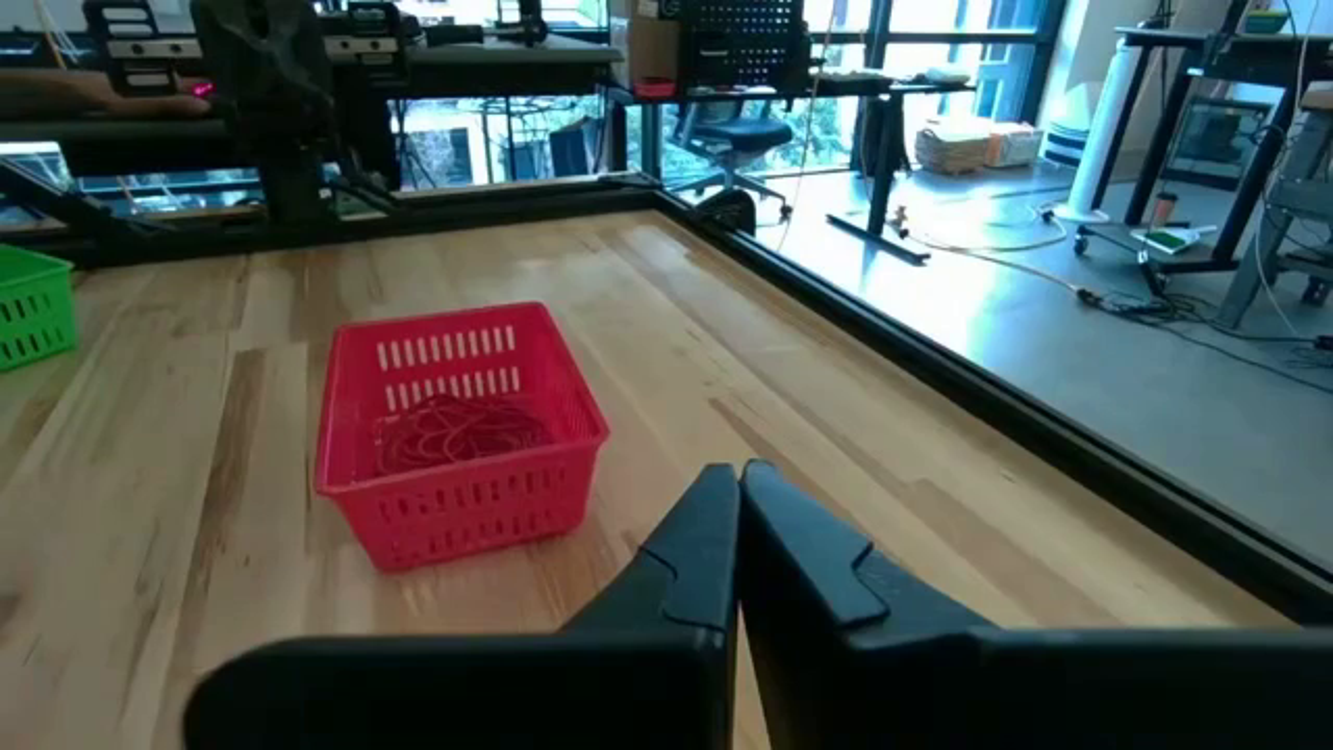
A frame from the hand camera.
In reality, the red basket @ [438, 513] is 0.11 metres wide.
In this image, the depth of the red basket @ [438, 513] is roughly 0.27 metres.
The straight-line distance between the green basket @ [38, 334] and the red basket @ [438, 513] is 0.37 metres.
